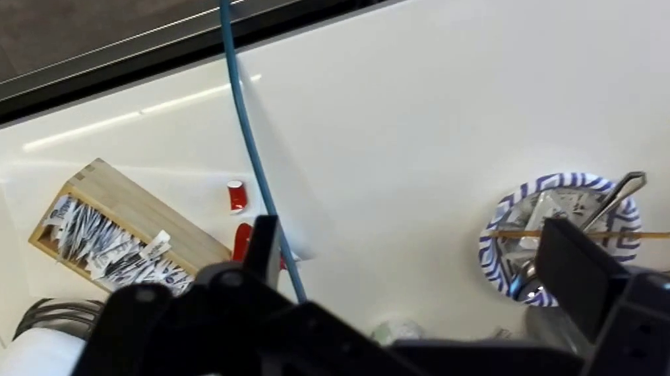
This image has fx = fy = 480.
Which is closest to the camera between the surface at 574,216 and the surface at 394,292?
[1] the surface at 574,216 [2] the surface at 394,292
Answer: [1] the surface at 574,216
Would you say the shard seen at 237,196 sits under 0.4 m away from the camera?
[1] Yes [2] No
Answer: [2] No
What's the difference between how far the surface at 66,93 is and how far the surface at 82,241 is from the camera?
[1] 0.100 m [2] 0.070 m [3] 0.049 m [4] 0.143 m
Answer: [2] 0.070 m
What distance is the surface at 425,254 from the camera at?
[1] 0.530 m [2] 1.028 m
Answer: [1] 0.530 m
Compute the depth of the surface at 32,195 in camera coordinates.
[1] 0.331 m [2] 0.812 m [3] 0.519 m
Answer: [3] 0.519 m
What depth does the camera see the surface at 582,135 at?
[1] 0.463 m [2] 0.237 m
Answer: [1] 0.463 m
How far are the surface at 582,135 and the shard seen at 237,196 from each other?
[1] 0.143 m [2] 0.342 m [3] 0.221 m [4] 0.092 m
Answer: [2] 0.342 m
